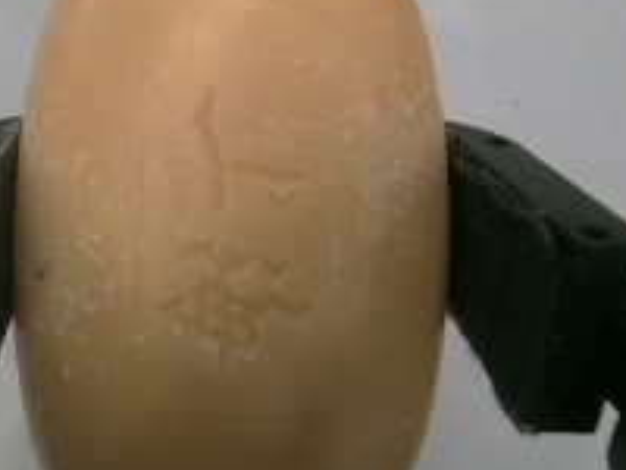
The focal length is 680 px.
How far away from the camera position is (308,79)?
7.7cm

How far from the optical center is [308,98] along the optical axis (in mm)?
77

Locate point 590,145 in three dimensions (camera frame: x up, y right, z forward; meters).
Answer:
(0.024, 0.070, 0.190)

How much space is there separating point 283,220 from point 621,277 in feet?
0.116

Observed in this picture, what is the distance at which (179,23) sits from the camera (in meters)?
0.075

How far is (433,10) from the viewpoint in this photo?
7.34 inches

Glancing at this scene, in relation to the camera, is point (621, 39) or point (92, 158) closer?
point (92, 158)

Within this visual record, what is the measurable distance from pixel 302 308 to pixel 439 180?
27 mm

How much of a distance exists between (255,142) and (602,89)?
146mm

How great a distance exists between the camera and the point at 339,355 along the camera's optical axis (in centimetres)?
8.0

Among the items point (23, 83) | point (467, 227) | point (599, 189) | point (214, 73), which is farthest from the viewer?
point (599, 189)

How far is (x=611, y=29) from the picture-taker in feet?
0.639

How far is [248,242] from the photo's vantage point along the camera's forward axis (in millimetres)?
75

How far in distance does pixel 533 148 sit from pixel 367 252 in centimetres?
12.1

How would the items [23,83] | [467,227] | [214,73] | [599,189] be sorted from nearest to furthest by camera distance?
[214,73], [467,227], [23,83], [599,189]

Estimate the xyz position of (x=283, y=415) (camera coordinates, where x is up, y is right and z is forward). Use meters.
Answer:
(-0.020, -0.004, 0.079)

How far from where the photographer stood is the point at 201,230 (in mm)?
74

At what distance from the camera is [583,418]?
0.086 m

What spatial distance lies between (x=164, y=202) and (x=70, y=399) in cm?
2.6

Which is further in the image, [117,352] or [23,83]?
[23,83]

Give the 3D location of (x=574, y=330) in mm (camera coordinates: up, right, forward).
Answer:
(-10, 27, 80)

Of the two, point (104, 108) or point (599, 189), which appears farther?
point (599, 189)
